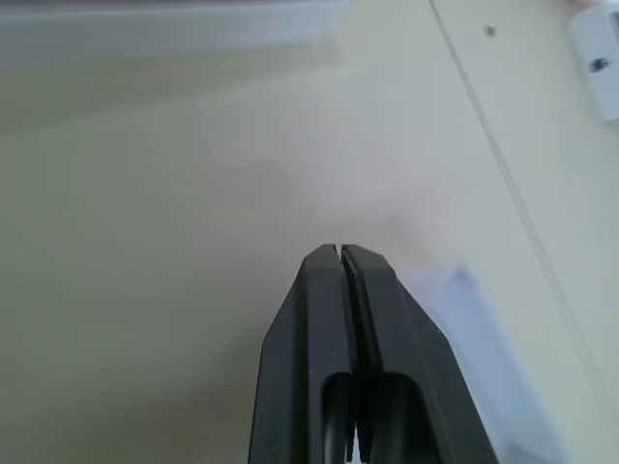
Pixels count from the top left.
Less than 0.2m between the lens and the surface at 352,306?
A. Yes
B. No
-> A. Yes
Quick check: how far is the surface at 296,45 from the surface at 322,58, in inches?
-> 0.5in
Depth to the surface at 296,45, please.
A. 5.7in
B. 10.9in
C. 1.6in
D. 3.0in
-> A. 5.7in
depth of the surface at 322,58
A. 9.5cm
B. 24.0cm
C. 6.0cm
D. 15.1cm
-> D. 15.1cm
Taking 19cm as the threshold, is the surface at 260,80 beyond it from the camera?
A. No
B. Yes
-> A. No
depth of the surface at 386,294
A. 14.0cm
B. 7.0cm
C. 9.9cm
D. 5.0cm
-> B. 7.0cm
